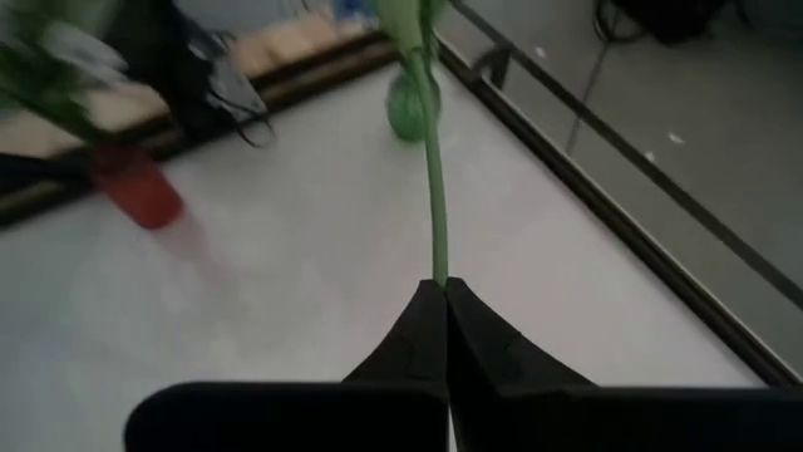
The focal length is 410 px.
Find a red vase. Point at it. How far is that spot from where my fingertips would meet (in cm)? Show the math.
Where the fingertips would meet: at (444, 298), depth ≈ 10.9 cm
Red vase: at (127, 175), depth ≈ 41.6 cm
Forward = object depth - fingertip depth = 41.6 - 10.9 = 30.7 cm
Right of the fingertips ≈ -29.5 cm
Down from the fingertips ≈ -7.3 cm
Total distance = sqrt(forward^2 + right^2 + down^2) = sqrt(30.7^2 + (-29.5)^2 + (-7.3)^2) = 43.2 cm
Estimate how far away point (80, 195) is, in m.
0.505
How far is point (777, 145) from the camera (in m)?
1.716
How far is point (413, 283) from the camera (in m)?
0.470
